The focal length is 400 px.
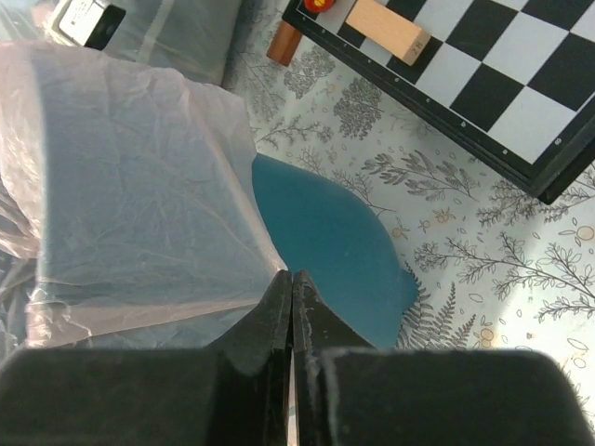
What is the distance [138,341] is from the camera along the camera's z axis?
0.463 ft

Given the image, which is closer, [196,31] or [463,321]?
[463,321]

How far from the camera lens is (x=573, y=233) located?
25.7 centimetres

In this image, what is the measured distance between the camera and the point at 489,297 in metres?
0.289

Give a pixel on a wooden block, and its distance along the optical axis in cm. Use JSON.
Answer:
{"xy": [386, 29], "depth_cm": 31.1}

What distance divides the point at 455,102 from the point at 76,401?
0.982 feet

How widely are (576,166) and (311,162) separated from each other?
0.782 ft

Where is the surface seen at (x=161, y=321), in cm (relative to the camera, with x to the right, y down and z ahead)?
(-5.0, 3.6, 14.6)

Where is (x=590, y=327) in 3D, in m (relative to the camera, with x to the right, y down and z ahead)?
(0.181, 0.065, 0.246)

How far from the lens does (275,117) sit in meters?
0.473

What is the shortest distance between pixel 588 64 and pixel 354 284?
0.610 feet

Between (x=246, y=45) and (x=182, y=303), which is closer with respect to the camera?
(x=182, y=303)

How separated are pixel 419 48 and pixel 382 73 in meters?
0.036

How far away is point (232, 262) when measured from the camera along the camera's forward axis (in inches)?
6.32

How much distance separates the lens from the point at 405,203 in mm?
344

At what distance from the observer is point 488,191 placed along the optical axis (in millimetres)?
297

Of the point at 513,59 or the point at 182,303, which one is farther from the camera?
the point at 513,59

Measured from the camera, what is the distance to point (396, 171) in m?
0.353
